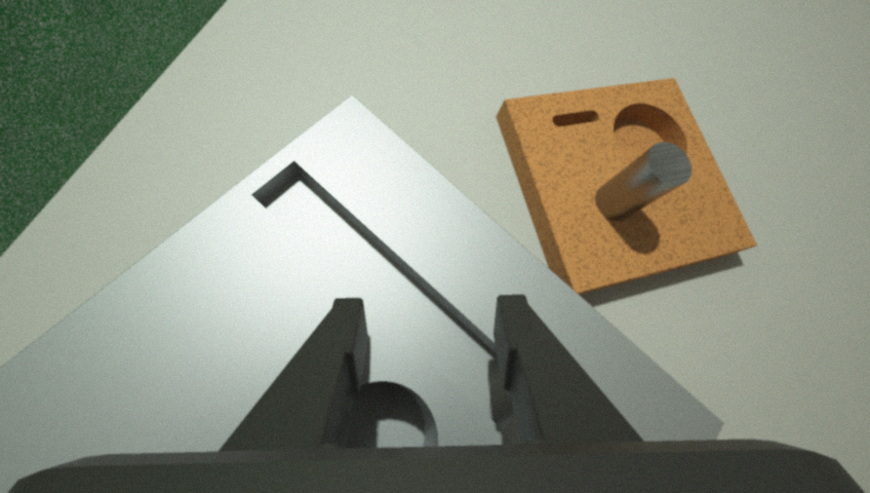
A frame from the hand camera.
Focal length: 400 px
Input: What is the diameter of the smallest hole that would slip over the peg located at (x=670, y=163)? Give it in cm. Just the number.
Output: 1.9
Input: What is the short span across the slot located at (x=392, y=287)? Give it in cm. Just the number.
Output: 2.0
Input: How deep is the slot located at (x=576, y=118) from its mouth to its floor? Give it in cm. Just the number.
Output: 1.2
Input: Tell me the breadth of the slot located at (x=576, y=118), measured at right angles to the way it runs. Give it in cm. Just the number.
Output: 0.7
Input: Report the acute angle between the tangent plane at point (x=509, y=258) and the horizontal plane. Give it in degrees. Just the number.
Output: 0
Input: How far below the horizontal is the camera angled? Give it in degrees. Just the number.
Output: 70
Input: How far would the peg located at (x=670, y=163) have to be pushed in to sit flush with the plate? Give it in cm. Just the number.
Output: 3.7
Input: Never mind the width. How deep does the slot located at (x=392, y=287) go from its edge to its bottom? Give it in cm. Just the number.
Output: 1.0
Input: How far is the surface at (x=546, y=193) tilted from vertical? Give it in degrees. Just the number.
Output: 89
